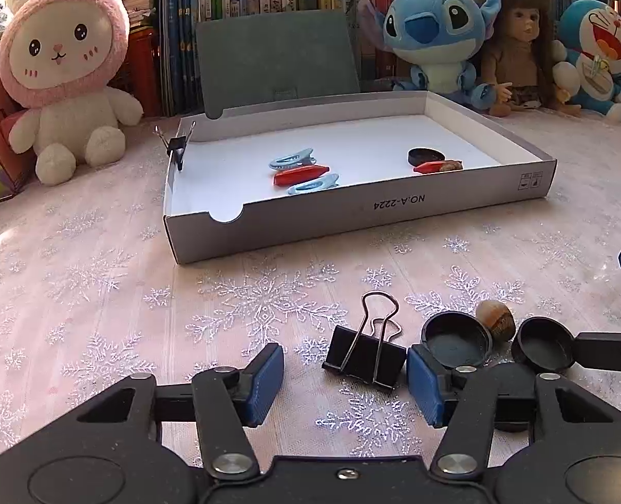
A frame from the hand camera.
### Which has more distance from the camera: pixel (432, 303) or pixel (298, 42)? Answer in a sentence.
Pixel (298, 42) is further away.

### Of pixel (612, 360) and pixel (392, 340), which one is farther from the camera? Answer in a sentence.
It would be pixel (392, 340).

### whats closer to the camera pixel (435, 211) or pixel (35, 179)
Tell me briefly.
Pixel (435, 211), it seems.

### What distance is pixel (450, 161) from the camera at in inches? Tell me briefly.
Roughly 11.7in from the viewpoint.

### If you measured straight from pixel (392, 340) to pixel (435, 211) with a ruler, what would you get in inches? Tell me briefly.
Looks like 4.6in.

